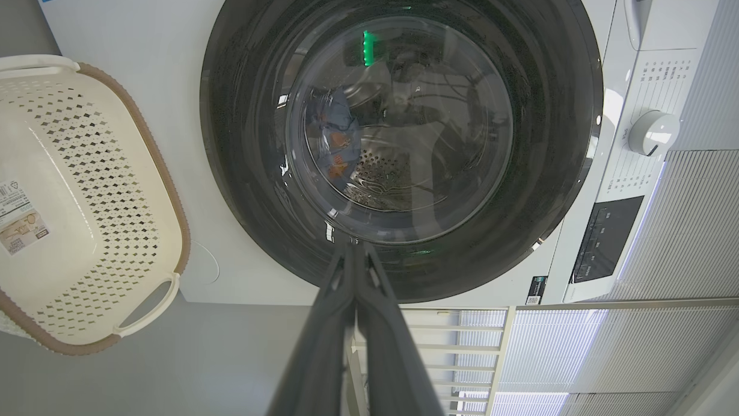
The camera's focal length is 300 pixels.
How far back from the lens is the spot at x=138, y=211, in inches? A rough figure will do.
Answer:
Somewhere near 16 in.
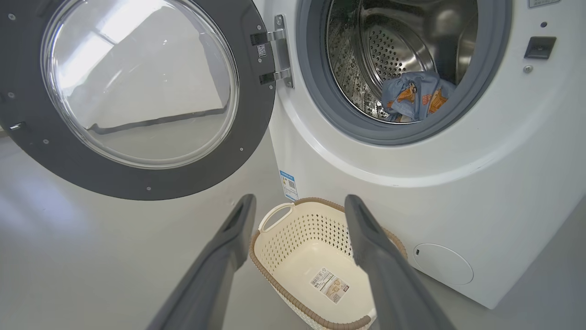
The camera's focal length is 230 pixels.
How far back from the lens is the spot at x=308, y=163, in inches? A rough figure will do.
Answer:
Somewhere near 22 in.
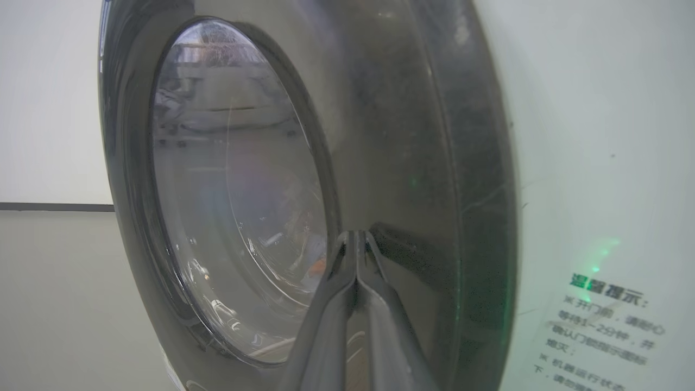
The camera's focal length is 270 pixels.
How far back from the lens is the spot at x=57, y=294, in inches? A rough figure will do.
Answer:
Somewhere near 30 in.
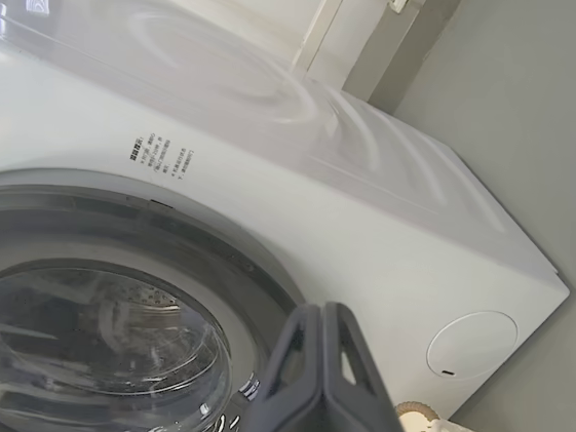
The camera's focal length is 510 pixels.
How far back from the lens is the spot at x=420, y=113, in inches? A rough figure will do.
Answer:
Somewhere near 41 in.
